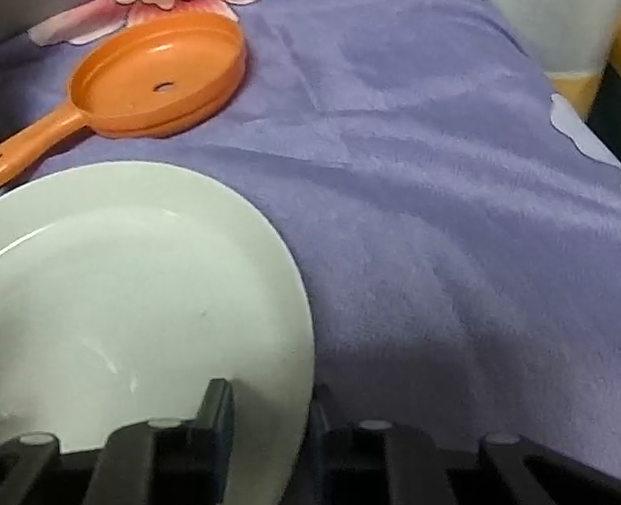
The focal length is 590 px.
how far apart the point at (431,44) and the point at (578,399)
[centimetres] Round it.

roughly 19 centimetres

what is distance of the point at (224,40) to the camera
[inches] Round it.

roughly 11 inches

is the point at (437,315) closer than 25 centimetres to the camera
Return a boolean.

true

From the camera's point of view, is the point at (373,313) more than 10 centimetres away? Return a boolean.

true

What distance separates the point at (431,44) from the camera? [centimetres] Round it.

roughly 27 centimetres

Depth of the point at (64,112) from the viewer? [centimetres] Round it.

roughly 26 centimetres

